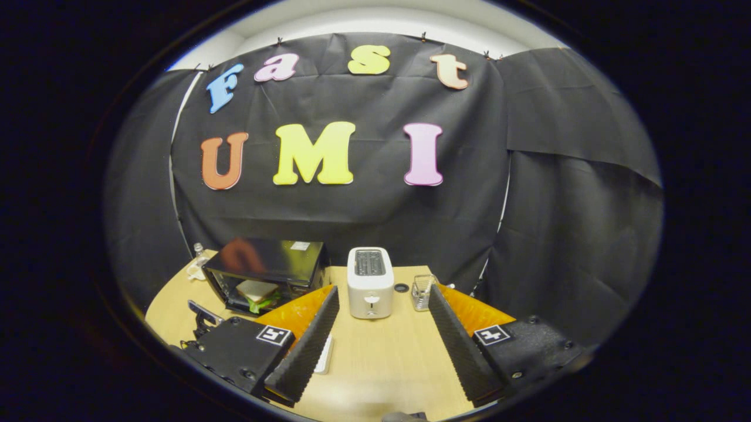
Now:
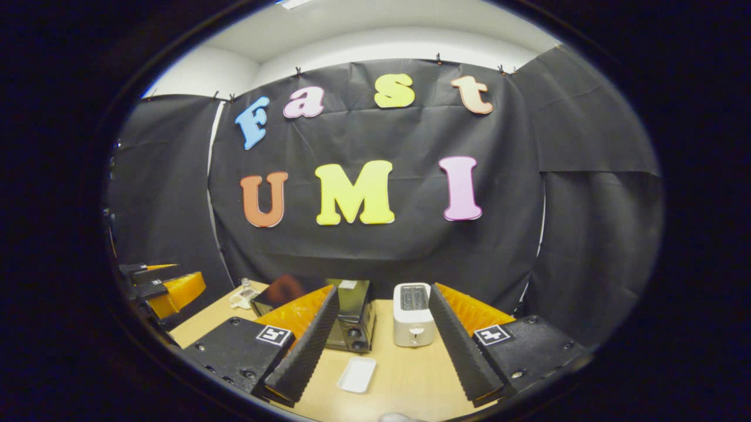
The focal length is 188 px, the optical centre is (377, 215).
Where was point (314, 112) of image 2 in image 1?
[284, 76]
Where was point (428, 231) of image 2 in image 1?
[386, 195]
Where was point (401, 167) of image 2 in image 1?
[364, 130]
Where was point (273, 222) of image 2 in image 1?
[230, 184]
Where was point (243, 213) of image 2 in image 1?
[201, 175]
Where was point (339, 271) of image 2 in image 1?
[293, 233]
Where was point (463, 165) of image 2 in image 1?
[428, 132]
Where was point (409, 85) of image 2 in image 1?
[386, 56]
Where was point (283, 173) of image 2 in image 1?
[244, 133]
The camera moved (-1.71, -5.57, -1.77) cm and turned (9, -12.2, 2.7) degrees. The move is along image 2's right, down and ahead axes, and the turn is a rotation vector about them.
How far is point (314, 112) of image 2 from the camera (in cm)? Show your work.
Match in image 1: (284, 76)
Lens distortion: too large to triangulate
Depth ≈ 80.4 cm
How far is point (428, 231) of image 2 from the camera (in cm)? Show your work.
Match in image 1: (386, 195)
Lens distortion: small
Corrected for the turn = (386, 195) rotated by (-9, 12.2, -2.7) degrees = (427, 223)
Disparity in y = 223 − 231 = -8 px, too small to triangulate
Depth ≈ 77.7 cm
